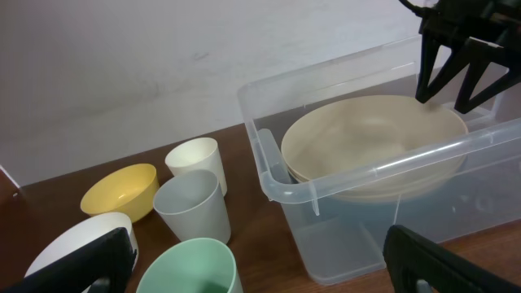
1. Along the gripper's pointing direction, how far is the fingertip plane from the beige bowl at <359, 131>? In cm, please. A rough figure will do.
30 cm
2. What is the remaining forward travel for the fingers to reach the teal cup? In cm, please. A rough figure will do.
9 cm
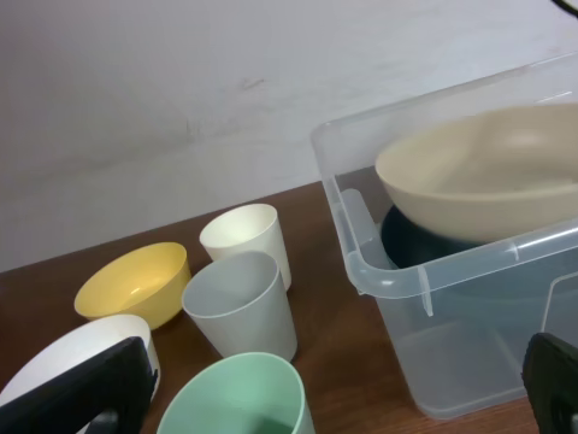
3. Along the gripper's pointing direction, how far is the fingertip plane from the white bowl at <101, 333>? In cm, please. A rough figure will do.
20 cm
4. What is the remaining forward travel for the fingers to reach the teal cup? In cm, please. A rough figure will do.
9 cm
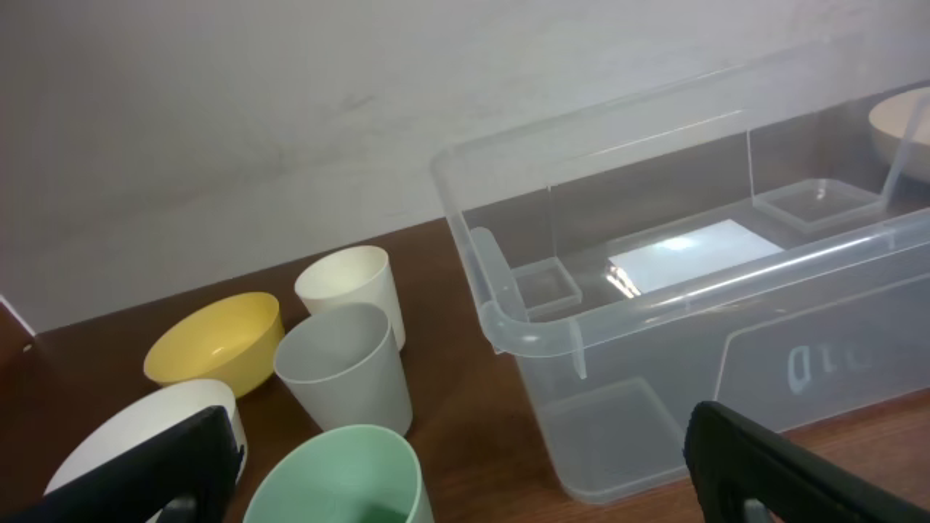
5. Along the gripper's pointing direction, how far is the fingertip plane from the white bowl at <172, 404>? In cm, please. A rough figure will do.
20 cm
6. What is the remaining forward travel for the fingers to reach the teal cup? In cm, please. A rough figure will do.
9 cm
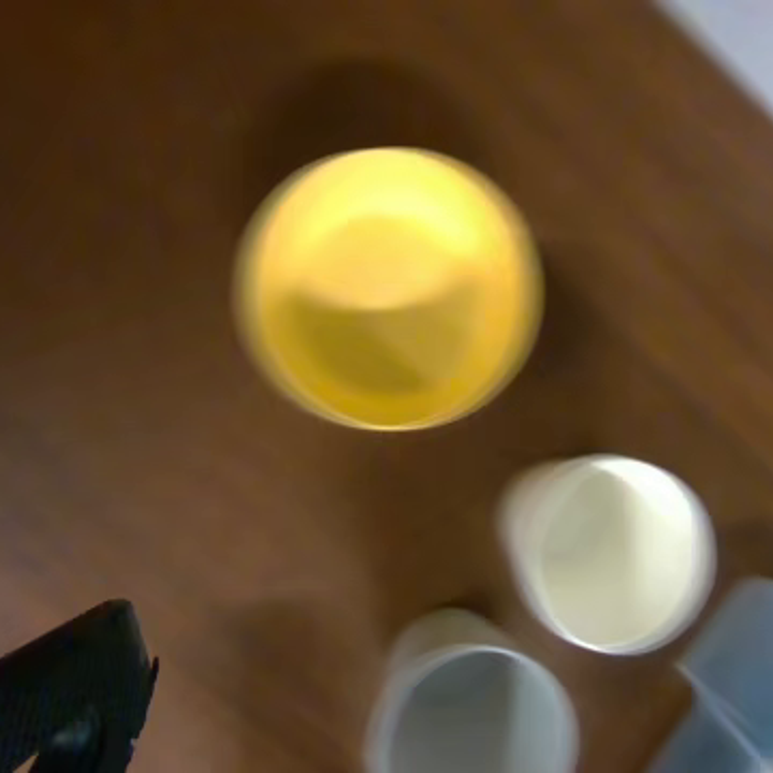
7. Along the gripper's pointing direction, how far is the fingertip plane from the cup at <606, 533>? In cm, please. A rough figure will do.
22 cm
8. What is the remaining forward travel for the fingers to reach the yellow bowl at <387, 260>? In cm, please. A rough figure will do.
26 cm
